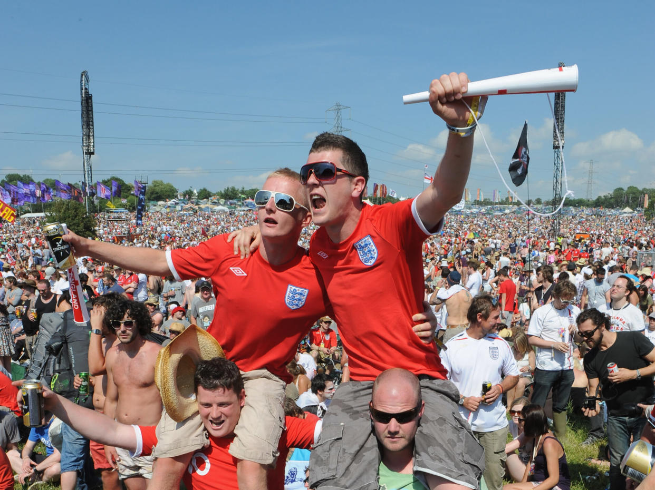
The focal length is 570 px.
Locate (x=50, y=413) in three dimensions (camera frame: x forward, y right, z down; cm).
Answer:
(331, -162, 99)

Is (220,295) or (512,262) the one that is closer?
(220,295)

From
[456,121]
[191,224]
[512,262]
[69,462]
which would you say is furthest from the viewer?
[191,224]

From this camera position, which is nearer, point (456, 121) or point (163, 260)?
point (456, 121)

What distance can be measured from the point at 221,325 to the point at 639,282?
1370cm

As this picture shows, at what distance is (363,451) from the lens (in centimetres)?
292

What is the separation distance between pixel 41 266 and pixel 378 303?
19.0m

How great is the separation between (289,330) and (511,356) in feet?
11.2

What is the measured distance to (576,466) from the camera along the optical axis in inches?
286

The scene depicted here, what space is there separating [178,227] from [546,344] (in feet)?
190

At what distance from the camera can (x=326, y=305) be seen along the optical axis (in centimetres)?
356

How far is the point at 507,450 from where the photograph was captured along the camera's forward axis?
6.81m

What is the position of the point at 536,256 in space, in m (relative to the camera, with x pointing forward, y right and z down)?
(26.62, 9.81, 0.53)

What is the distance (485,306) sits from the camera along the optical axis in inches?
230

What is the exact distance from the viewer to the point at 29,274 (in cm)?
1577

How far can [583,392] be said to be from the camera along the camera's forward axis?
29.9 ft

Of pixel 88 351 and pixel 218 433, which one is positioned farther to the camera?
pixel 88 351

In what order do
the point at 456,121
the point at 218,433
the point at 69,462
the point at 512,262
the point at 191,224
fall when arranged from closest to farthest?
the point at 456,121
the point at 218,433
the point at 69,462
the point at 512,262
the point at 191,224

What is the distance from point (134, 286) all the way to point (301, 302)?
1103 centimetres

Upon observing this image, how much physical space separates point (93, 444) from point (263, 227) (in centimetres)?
370

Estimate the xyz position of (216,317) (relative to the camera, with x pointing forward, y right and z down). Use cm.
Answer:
(371, -73, 48)

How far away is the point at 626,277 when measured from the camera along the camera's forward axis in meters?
8.57

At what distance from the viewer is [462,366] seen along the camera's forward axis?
5855mm
